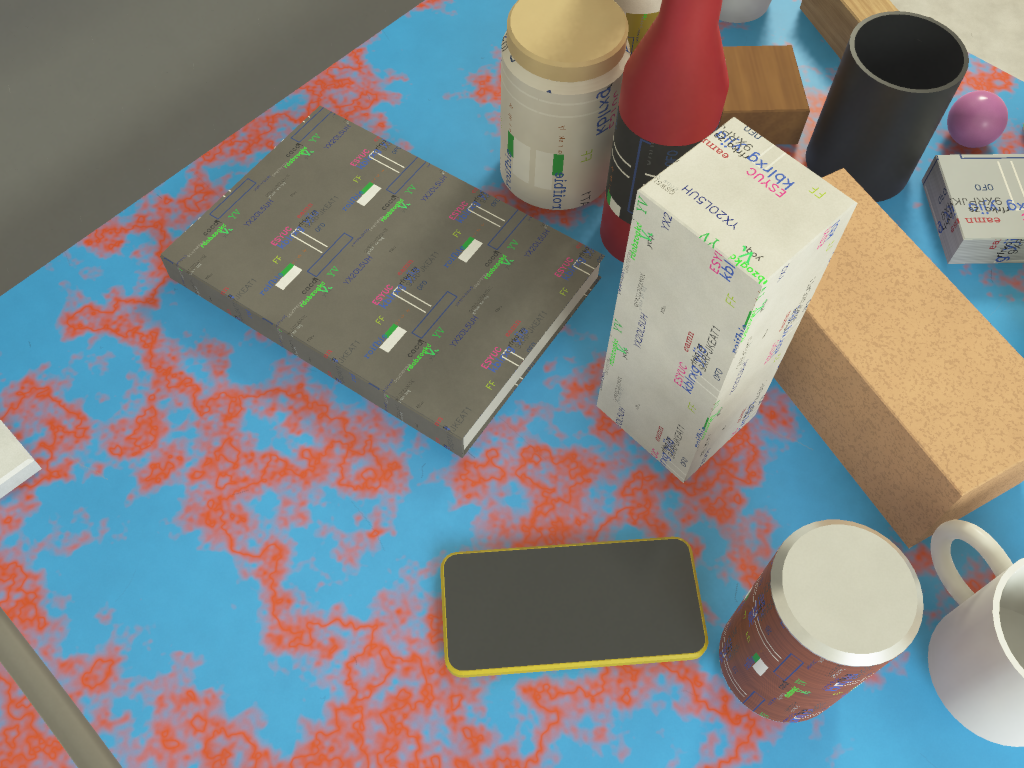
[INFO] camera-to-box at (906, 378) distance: 53.6cm
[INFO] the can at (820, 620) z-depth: 42.1cm
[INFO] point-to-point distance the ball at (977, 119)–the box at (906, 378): 26.7cm
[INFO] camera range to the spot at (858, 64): 62.0cm
